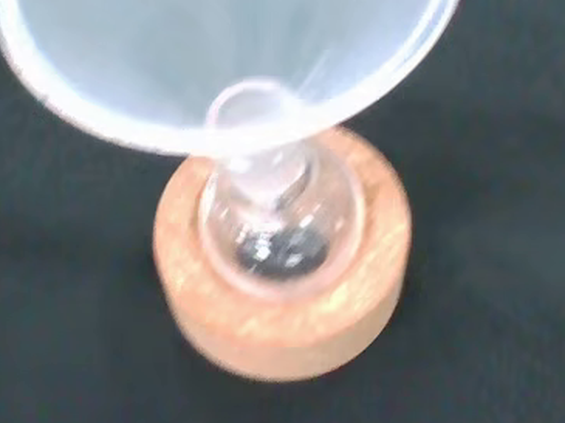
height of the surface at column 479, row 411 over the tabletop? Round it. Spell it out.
Zero centimetres.

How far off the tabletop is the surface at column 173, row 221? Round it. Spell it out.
Three centimetres.

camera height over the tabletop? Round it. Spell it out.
Twenty-eight centimetres.

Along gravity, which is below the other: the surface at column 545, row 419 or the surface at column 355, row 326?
The surface at column 545, row 419.

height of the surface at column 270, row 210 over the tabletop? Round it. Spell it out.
Five centimetres.

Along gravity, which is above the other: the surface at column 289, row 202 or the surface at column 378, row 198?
The surface at column 289, row 202.

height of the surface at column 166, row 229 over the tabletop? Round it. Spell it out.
Three centimetres.

